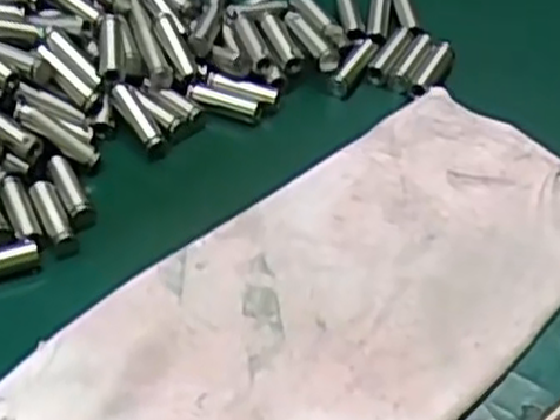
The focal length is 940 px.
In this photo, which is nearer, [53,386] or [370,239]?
[53,386]

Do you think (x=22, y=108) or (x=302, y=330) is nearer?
(x=302, y=330)

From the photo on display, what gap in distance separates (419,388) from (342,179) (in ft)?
0.25

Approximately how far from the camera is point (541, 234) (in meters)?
0.27

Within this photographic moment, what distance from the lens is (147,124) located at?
29.1cm

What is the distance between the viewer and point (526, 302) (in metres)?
0.25

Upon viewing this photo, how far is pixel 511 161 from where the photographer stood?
290 mm

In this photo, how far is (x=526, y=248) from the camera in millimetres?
264

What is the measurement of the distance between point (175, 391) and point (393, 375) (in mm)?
55

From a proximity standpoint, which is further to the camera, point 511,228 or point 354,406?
point 511,228

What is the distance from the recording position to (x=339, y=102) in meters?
0.31

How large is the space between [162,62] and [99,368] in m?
0.11

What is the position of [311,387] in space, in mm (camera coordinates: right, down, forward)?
(8, 44, 234)

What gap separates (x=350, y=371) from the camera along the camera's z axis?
0.779 feet

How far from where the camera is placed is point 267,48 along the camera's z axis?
1.023 ft

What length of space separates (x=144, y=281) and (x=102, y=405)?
0.04 meters

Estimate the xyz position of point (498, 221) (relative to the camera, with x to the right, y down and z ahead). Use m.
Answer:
(0.062, 0.003, 0.272)

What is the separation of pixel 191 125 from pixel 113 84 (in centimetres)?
2.8

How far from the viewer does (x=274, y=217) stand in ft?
0.89

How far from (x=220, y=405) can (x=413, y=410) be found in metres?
0.05

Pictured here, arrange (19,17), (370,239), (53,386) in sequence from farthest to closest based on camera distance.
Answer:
(19,17) > (370,239) > (53,386)

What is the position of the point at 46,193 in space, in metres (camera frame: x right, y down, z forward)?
(-0.068, -0.005, 0.274)

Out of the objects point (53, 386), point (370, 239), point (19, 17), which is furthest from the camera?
point (19, 17)
